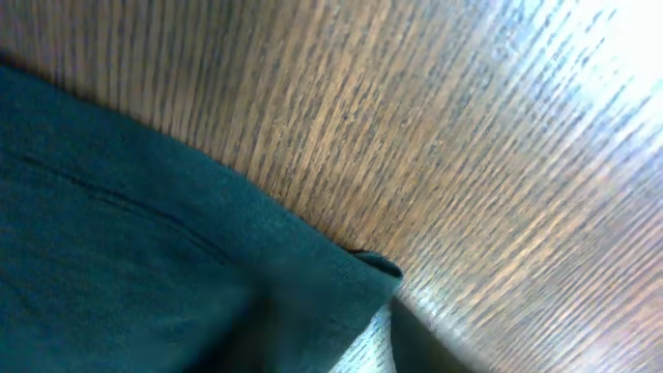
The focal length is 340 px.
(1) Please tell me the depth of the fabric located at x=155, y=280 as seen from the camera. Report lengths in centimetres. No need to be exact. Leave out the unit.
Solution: 10
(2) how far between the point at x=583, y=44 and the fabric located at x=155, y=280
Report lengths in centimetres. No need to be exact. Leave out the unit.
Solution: 12
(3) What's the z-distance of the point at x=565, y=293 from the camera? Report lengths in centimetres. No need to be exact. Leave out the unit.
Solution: 9
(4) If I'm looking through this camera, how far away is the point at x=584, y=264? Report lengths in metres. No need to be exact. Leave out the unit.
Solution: 0.08
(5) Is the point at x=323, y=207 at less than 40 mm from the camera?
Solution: No
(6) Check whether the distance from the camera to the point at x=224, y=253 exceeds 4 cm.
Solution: Yes
